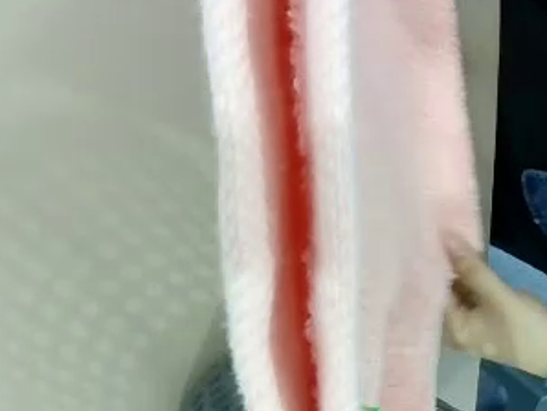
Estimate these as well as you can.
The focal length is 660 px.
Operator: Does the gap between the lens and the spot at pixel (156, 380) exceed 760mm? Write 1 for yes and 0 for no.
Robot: 0
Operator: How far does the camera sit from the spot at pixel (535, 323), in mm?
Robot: 492mm
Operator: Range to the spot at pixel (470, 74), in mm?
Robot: 560mm
